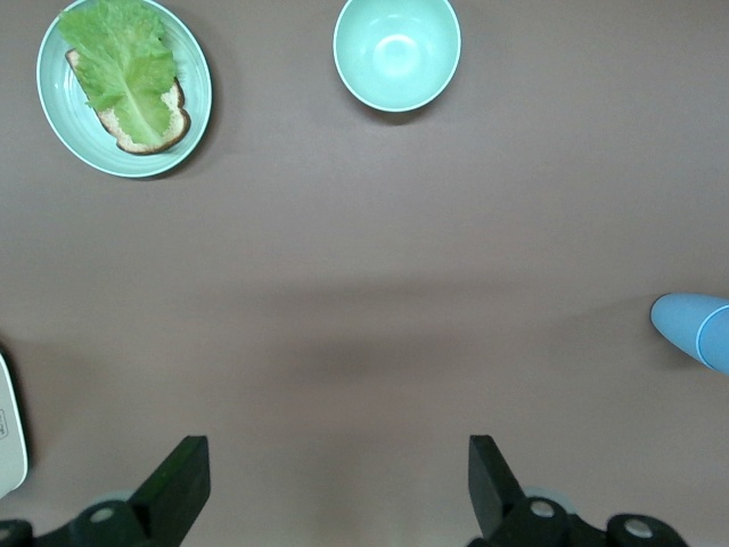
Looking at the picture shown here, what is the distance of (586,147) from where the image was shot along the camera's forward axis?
0.536 meters

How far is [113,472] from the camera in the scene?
632mm

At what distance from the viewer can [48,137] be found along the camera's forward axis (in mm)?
537

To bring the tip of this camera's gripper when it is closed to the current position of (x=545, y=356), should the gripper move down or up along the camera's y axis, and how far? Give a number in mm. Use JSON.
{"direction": "down", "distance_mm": 42}

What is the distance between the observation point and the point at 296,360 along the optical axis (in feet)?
1.950

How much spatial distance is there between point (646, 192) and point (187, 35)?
57.9 cm

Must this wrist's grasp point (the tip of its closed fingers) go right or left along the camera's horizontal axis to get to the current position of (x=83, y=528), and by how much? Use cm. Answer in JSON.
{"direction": "left", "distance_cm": 5.4}

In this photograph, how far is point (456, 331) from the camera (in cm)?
58.5

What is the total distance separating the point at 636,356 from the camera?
591 millimetres

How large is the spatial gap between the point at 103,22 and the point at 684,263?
0.753m

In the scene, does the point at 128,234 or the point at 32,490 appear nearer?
the point at 128,234

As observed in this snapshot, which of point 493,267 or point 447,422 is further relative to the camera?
point 447,422

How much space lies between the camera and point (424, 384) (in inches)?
23.64

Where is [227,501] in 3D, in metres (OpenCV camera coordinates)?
(-0.206, 0.327, 0.641)

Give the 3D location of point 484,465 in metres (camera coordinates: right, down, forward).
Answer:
(0.034, 0.054, 0.128)

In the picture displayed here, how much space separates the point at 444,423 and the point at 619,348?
0.838 ft

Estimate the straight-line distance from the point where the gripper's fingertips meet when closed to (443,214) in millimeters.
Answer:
428

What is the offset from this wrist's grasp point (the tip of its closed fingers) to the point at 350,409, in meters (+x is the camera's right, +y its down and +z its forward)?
(-0.014, 0.119, 0.444)

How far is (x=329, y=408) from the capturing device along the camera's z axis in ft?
1.996

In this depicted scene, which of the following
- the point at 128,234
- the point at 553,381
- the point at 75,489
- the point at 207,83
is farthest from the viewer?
the point at 75,489

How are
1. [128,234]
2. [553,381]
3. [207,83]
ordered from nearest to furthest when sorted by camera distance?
1. [207,83]
2. [128,234]
3. [553,381]

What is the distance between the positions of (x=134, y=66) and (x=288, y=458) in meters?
0.532

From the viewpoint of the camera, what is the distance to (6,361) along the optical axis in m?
0.595

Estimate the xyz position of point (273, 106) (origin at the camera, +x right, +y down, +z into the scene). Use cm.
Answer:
(-11.3, -20.6, 52.8)

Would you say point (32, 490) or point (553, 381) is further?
point (32, 490)

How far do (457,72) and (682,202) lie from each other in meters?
0.326

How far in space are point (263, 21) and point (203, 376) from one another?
45.4 centimetres
